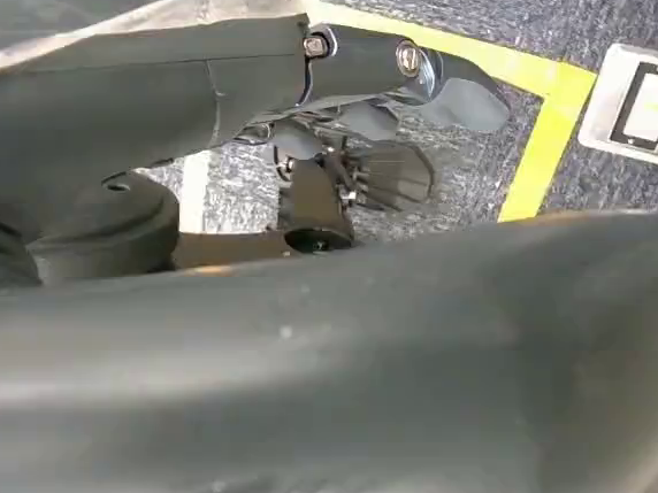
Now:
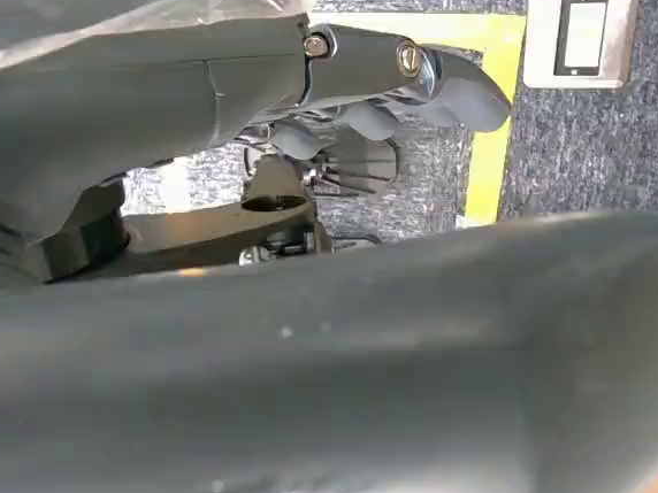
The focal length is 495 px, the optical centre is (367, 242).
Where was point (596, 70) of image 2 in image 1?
[653, 145]
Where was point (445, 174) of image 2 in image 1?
[475, 209]
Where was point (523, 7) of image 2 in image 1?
[597, 64]
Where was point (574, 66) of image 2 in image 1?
[632, 135]
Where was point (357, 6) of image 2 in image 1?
[426, 20]
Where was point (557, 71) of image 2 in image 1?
[613, 136]
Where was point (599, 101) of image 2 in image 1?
[648, 176]
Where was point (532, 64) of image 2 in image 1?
[590, 123]
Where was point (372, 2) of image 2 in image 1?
[442, 20]
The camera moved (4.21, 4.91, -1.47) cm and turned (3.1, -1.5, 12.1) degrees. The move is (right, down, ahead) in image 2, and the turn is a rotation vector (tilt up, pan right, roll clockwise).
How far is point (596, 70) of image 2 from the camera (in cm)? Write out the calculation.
Same point in image 1: (653, 145)
Lens distortion: small
Corrected for the turn = (653, 145) rotated by (-3.1, 1.5, -12.1) degrees = (643, 112)
Shift in x = 643 - 596 = 47 px
Pixels from centre = 643 - 367 = 276 px
Depth = (focal length * move right - pixels from centre * move ahead) / shift = (495 * 4.21 - 276 * (-1.47)) / 47 = (2083.95 - (-405.72)) / 47 = 2489.67 / 47 = 53.0 cm
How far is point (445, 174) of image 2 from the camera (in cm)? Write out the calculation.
Same point in image 1: (475, 209)
Lens distortion: small
Corrected for the turn = (475, 209) rotated by (-3.1, 1.5, -12.1) degrees = (482, 212)
Shift in y = 212 - 174 = 38 px
Pixels from centre = 212 - 242 = -30 px
Depth = (focal length * move down - pixels from centre * move ahead) / shift = (495 * 4.91 - (-30) * (-1.47)) / 38 = (2430.45 - 44.1) / 38 = 2386.35 / 38 = 62.8 cm
